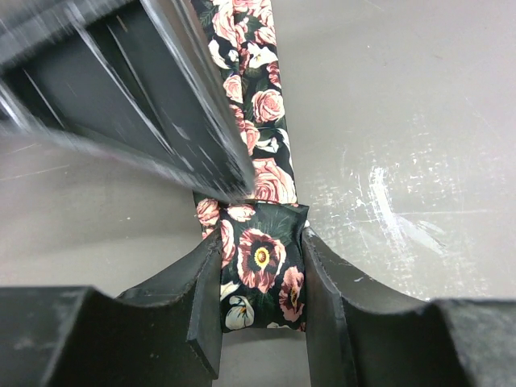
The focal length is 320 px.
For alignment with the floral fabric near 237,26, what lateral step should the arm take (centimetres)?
1.6 centimetres left, approximately.
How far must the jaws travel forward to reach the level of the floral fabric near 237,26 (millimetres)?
That'd be 111 millimetres.
